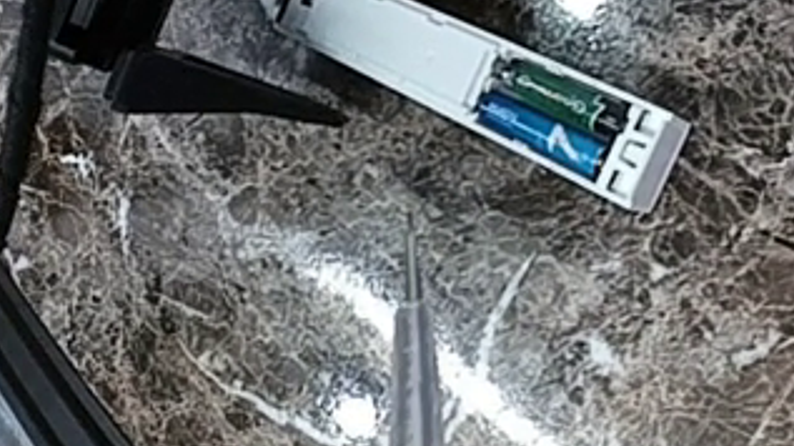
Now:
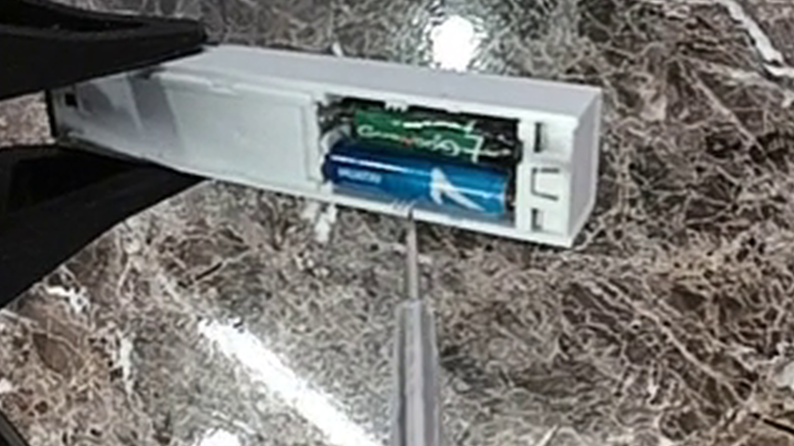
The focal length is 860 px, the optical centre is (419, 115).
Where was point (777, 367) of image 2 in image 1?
[788, 171]
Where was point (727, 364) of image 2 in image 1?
[728, 170]
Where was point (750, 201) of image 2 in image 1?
out of view
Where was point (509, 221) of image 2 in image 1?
moved
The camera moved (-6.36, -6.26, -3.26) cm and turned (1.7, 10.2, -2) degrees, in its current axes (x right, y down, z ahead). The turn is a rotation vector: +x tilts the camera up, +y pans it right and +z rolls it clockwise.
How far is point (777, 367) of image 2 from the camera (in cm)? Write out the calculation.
Same point in image 1: (788, 171)
Lens distortion: too large to triangulate
Depth by eye ≈ 27.5 cm
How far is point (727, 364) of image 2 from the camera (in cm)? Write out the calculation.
Same point in image 1: (728, 170)
Lens distortion: too large to triangulate
Depth by eye ≈ 28.3 cm
